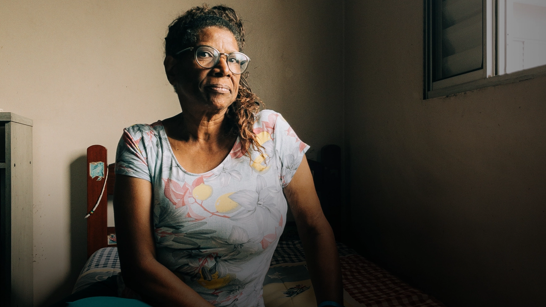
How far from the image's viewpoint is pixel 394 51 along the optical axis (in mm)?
1730

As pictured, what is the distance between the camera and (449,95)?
138cm

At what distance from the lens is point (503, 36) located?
1.20 meters

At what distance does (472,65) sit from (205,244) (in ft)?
3.85

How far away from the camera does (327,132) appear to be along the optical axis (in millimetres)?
2216

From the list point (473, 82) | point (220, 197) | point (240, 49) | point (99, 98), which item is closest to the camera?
point (220, 197)

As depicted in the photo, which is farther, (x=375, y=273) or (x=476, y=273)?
(x=375, y=273)

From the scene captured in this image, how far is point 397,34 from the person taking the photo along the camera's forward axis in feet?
5.59

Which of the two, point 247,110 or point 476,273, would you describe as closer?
point 247,110

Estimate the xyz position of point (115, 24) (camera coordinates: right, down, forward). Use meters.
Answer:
(-0.90, -0.73, 1.91)

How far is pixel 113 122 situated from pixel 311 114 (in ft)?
3.90

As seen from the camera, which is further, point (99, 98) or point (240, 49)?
point (99, 98)

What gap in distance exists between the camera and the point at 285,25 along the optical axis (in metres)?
2.13

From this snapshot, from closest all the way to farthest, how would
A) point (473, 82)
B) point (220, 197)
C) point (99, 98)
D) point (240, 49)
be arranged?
1. point (220, 197)
2. point (240, 49)
3. point (473, 82)
4. point (99, 98)

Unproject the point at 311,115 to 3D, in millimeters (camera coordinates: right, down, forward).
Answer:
(244, -243, 2182)

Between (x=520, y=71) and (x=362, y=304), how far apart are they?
0.92 meters

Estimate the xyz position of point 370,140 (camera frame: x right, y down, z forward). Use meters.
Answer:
(0.56, -0.08, 1.96)

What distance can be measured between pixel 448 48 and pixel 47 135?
2058mm

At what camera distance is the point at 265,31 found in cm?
210

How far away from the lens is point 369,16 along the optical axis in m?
1.95

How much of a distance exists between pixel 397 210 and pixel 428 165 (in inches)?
13.0

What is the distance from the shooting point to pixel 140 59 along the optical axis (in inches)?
76.9

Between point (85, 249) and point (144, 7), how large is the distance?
1.44m
